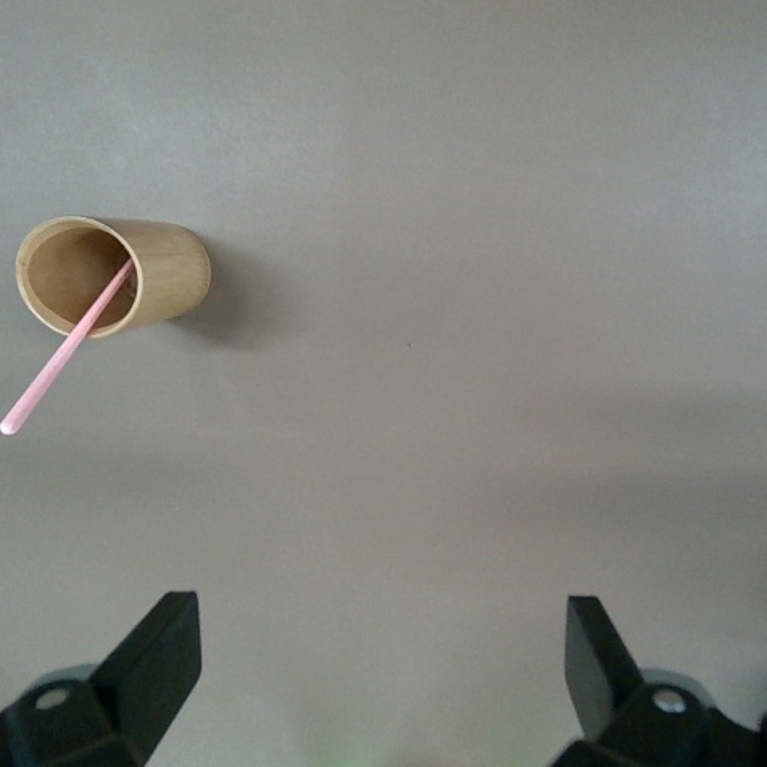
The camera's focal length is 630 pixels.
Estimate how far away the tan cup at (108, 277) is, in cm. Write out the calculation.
Physical size ~ 13.8 cm
Edge pixels: (17, 272), (209, 284)
Size in the image = sqrt((209 - 17)**2 + (284 - 272)**2) = 192 px
Distance = focal length * physical size / size in the image = 630 * 13.8 / 192 = 45.3 cm
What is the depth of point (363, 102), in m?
0.49
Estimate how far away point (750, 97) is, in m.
0.48
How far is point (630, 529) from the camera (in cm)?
56.8
